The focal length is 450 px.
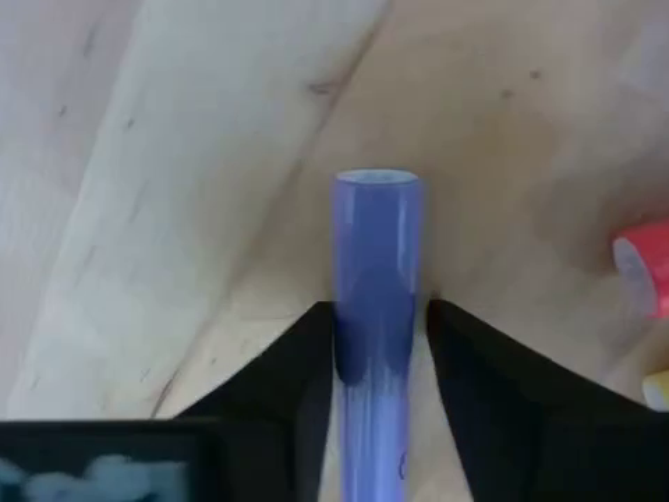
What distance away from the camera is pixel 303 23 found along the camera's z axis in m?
0.092

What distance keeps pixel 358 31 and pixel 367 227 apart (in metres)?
0.040

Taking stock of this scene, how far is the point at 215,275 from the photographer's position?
4.51 inches

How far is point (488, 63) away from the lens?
0.090 metres

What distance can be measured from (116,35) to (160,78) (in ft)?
0.041

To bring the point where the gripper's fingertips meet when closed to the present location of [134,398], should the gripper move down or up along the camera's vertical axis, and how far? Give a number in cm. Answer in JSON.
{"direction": "down", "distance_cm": 2.2}

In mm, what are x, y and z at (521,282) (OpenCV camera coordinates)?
(44, 7, 105)

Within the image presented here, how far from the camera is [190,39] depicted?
96mm

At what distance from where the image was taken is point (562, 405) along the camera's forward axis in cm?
6.0

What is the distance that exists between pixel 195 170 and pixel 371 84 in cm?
4.5

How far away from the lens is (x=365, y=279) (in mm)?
93

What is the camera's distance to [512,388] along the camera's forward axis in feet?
0.215

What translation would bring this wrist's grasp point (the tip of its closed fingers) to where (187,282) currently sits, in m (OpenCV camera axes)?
(-0.051, -0.011, 0.007)

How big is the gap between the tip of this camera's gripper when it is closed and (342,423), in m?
0.026

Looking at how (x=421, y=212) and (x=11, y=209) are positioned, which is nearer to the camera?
(x=421, y=212)

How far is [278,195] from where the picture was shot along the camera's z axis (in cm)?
10.6

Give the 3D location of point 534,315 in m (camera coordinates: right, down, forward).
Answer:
(0.048, 0.016, 0.108)

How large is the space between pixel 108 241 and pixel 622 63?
0.398 ft

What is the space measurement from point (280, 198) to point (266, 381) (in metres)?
0.050

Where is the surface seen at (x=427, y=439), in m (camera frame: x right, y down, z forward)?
(0.026, 0.052, 0.124)

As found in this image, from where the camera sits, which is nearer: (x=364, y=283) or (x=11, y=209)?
(x=364, y=283)

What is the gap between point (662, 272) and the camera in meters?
0.083

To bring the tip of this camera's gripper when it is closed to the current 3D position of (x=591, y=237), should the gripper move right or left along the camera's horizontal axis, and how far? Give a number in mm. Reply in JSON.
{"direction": "right", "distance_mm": 44}

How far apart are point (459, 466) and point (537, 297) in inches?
2.21
